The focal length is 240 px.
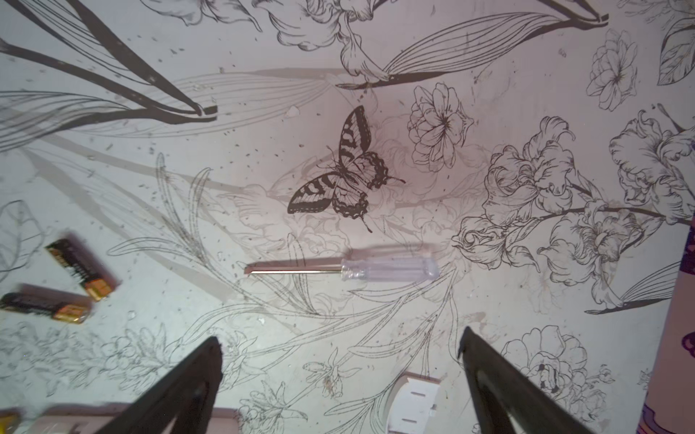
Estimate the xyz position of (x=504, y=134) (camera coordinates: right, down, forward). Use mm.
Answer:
(138, -61, 206)

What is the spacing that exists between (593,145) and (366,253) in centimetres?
22.8

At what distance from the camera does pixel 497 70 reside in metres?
0.201

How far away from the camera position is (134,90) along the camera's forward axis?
0.523 feet

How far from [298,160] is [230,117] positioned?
54mm

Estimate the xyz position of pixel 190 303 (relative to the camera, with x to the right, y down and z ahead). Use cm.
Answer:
(-10.8, 6.2, 17.5)

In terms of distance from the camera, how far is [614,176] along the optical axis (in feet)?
0.751

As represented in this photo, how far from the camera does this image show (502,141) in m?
0.207

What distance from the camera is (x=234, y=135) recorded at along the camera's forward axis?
17.2 centimetres

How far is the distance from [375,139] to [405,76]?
5.1 cm

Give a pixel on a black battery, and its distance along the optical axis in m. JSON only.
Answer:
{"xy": [79, 269], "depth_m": 0.154}

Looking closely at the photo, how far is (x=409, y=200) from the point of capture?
7.75 inches

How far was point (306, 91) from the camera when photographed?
0.582 ft

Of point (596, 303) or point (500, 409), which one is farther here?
point (596, 303)

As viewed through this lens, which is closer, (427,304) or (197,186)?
(197,186)

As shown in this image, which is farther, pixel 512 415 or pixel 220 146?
pixel 220 146

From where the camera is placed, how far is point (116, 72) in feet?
0.515

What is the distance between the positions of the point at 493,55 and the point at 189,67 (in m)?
0.231
